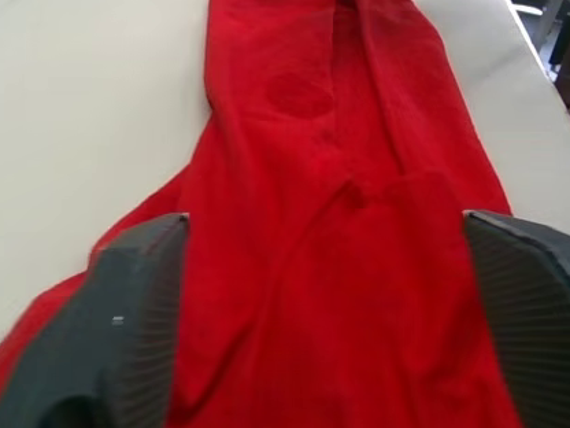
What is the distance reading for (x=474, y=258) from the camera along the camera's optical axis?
0.315 feet

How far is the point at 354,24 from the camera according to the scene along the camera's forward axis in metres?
0.37

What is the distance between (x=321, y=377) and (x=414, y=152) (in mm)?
128

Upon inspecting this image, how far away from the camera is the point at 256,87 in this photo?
0.979 feet

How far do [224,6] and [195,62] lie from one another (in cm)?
7.3

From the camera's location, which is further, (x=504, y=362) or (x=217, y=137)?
(x=217, y=137)

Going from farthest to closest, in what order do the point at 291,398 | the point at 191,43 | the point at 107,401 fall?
the point at 191,43 → the point at 291,398 → the point at 107,401

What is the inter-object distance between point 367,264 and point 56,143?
16.9 centimetres

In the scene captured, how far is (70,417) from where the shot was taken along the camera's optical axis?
0.179ft

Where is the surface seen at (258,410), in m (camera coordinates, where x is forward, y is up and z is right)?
(0.159, -0.057, -0.008)

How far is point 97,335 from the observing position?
0.06 meters

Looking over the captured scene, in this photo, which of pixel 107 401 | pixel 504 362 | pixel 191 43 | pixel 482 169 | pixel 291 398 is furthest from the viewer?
pixel 191 43

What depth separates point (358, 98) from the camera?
30.2cm

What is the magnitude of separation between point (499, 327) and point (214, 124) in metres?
0.21

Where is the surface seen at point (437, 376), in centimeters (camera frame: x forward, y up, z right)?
(17.0, -5.0, 4.7)

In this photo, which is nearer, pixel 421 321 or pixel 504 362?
pixel 504 362

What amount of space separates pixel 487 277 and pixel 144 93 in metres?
0.26

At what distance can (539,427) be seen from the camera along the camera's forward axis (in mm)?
75

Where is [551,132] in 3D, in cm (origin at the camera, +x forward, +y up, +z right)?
(31.9, 4.8, 15.7)

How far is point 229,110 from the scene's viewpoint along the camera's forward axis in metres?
0.27

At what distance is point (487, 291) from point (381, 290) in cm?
10.6

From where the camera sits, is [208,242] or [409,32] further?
[409,32]

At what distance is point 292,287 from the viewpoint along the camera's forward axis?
0.19 metres
